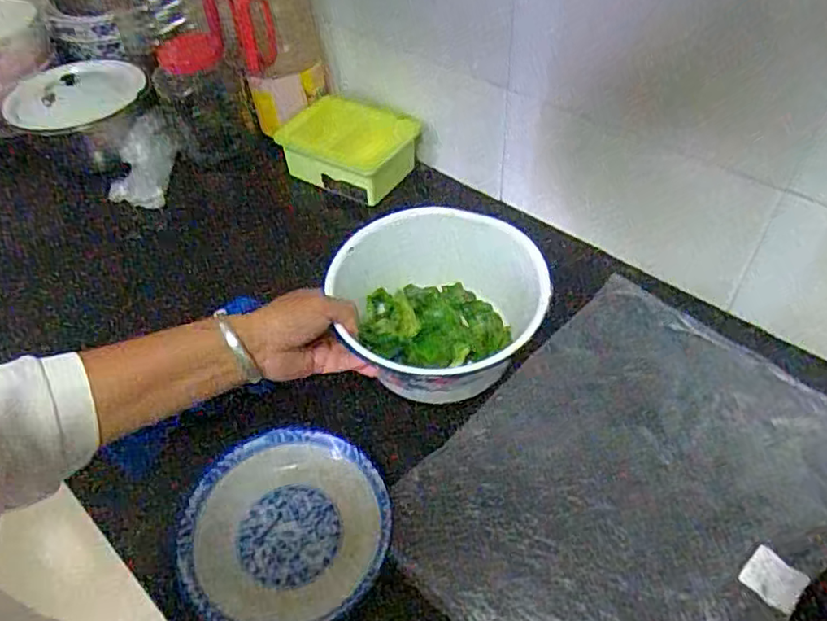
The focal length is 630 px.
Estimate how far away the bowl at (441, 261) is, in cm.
55.5
